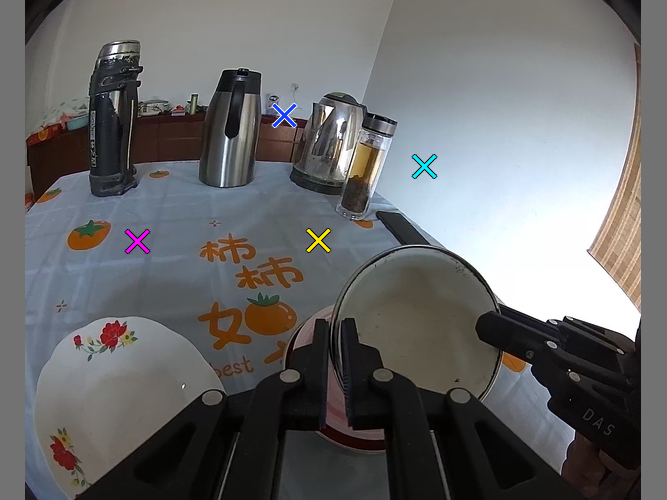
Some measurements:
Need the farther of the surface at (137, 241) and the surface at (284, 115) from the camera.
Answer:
the surface at (284, 115)
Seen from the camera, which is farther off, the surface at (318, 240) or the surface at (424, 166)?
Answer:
the surface at (424, 166)
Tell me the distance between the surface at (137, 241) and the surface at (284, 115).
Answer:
241.0 centimetres
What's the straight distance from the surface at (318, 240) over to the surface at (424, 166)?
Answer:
174.9 centimetres
